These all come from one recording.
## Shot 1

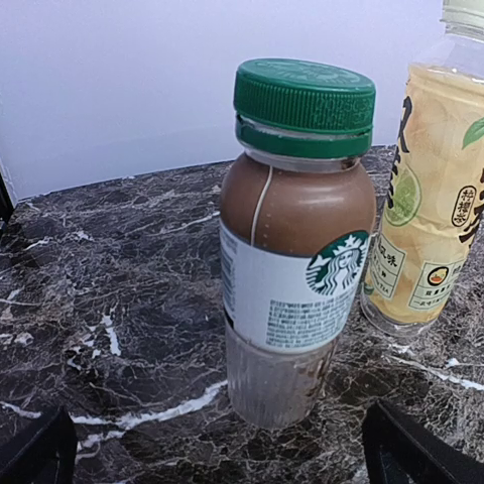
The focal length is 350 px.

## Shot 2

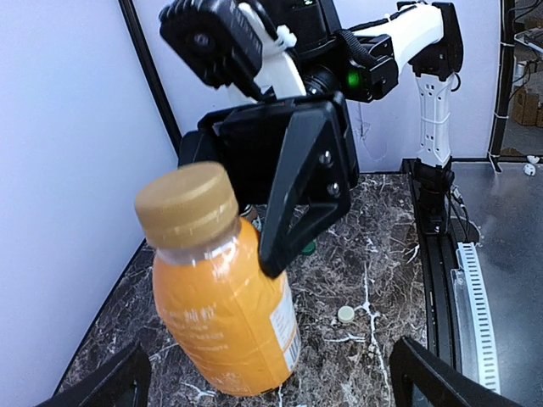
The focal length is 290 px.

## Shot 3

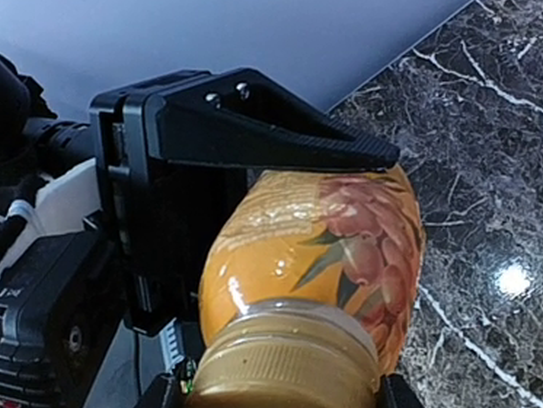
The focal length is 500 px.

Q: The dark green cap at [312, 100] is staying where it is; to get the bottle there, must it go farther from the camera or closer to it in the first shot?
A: closer
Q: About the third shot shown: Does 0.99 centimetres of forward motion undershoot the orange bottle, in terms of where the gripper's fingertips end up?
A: yes
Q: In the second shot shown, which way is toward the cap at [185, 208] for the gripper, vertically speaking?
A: up
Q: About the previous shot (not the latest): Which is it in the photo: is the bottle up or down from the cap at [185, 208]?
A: down
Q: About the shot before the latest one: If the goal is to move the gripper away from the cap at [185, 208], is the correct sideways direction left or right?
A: right
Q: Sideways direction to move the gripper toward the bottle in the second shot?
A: left
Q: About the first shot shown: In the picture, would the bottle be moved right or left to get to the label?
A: left
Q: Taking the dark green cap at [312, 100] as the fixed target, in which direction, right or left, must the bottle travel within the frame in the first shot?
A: left
